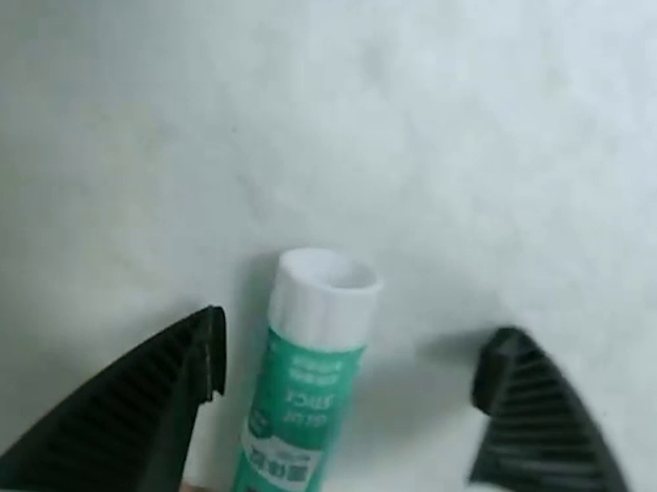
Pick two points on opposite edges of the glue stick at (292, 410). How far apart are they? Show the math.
Physical size ≈ 2.1 cm
Edge pixels: (252, 401), (341, 421)
Apparent size = √((341 − 252)² + (421 − 401)²) = 91 px
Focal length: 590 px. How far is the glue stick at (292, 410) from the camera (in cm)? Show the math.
Distance = focal length × physical size ÷ apparent size = 590 × 2.1 ÷ 91 = 13.6 cm
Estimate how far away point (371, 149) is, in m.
0.126
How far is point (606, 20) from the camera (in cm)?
11.1
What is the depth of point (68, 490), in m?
0.085
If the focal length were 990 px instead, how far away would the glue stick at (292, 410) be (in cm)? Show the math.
Distance = focal length × physical size ÷ apparent size = 990 × 2.1 ÷ 91 = 22.8 cm
